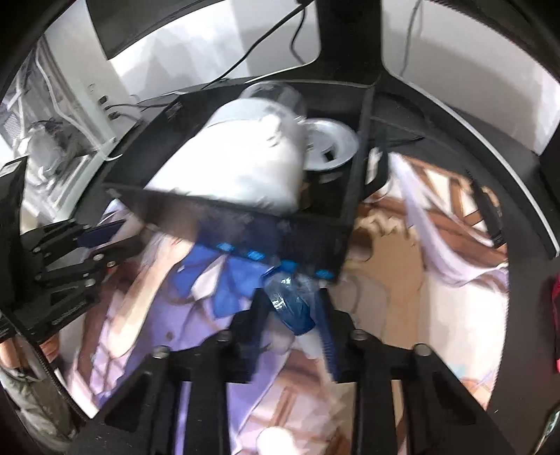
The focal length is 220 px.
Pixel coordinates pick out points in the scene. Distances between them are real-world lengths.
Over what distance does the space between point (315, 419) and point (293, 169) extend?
137 mm

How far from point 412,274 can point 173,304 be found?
0.174 meters

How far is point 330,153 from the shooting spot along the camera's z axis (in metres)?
0.132

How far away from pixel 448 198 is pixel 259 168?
6.66 inches

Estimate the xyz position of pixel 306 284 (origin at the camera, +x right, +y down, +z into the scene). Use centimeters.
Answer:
(0.9, 2.4, 12.0)

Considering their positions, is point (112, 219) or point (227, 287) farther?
point (112, 219)

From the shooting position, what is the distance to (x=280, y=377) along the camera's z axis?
0.367ft

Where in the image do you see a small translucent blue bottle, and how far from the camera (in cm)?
(293, 308), 11.6 cm

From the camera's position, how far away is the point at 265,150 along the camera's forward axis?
2.86 inches

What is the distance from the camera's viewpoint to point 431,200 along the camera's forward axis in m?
0.151

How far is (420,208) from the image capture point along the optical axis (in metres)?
0.149

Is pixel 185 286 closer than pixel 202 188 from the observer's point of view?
No

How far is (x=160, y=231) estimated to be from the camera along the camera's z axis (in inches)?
6.21

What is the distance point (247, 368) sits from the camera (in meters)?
0.067

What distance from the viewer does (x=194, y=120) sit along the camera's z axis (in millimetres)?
180

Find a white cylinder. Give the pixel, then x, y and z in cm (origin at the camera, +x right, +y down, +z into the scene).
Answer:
(244,165), at (-1.6, -2.8, 7.3)

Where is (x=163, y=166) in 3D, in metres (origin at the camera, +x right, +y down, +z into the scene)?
(-0.116, -0.069, 0.162)

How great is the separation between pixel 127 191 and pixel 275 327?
12.6 centimetres

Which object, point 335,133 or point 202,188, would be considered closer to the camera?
point 202,188
